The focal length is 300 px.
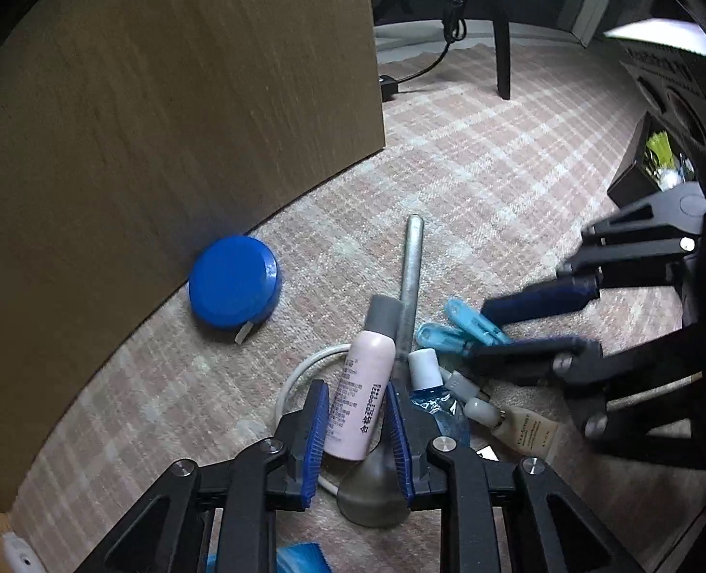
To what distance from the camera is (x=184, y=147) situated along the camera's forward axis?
10.4 cm

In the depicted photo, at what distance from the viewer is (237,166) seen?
130 millimetres

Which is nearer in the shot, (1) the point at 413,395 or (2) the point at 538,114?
(1) the point at 413,395

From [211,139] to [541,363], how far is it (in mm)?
165

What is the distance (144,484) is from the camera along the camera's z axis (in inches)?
4.23

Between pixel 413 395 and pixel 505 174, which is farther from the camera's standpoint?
pixel 505 174

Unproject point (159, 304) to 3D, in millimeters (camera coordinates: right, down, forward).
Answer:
(-113, 8, 147)

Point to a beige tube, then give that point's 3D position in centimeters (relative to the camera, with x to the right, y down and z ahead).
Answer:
(522, 430), at (8.2, 6.8, 11.4)

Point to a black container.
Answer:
(645, 162)

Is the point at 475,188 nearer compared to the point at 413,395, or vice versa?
the point at 413,395

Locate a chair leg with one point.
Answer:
(503, 56)

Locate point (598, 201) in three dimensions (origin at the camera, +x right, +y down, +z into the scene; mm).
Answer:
(208, -79, 182)

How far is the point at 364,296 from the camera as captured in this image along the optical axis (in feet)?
0.489

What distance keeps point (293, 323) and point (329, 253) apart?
0.042 metres

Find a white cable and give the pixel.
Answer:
(295, 374)

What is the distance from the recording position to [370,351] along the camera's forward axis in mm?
115

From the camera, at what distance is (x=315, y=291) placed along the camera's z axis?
0.492 ft

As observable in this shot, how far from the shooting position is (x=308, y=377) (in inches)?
5.26

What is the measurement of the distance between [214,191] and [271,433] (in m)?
0.120

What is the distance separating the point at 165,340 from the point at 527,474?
6.83 inches

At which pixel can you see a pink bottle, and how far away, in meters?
(361, 403), 0.109 meters

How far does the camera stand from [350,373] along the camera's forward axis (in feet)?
0.373
